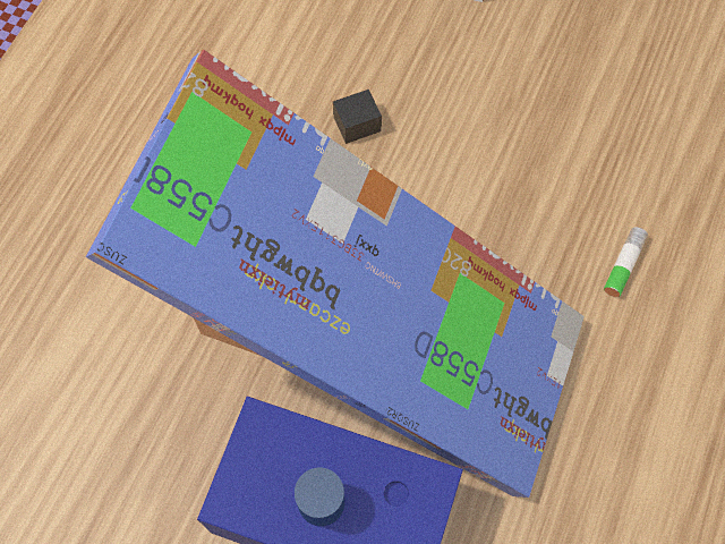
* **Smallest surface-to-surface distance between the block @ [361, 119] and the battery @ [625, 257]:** 16.5 cm
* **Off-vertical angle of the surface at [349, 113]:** 90°
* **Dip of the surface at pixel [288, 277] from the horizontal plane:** 35°
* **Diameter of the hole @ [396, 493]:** 1.2 cm
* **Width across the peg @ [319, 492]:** 2.3 cm
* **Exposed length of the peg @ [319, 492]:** 2.7 cm
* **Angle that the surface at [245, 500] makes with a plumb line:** 90°
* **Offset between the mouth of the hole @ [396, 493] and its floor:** 0.4 cm
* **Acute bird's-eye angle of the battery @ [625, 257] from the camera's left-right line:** 62°
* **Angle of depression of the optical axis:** 67°
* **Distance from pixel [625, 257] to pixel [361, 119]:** 17.9 cm
